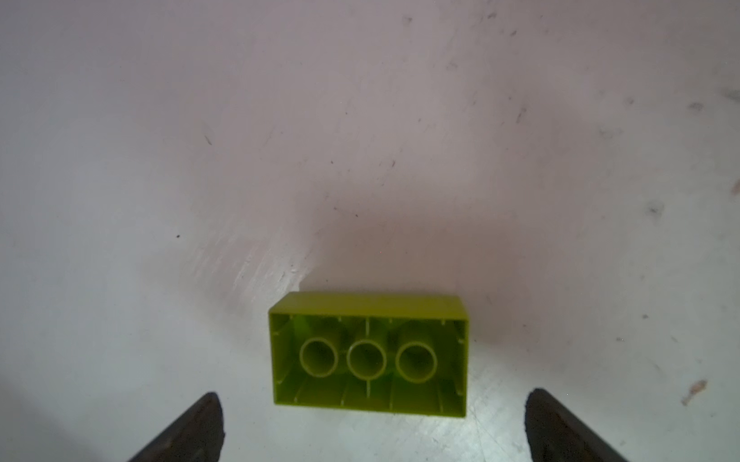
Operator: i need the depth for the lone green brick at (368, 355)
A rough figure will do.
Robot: About 101 mm.
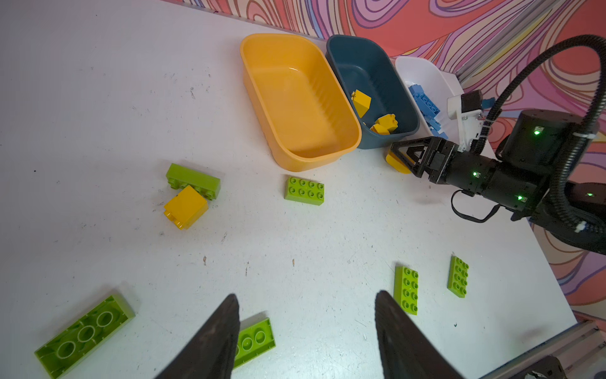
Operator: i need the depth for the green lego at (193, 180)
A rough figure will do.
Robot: About 284 mm.
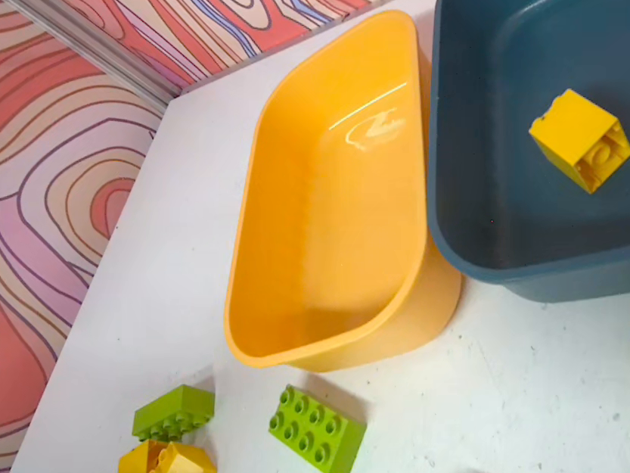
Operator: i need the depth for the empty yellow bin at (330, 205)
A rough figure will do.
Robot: About 433 mm.
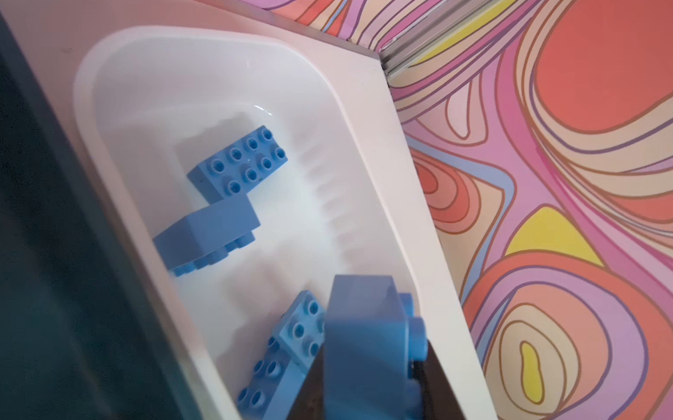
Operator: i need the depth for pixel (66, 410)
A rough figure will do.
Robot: About 148 mm.
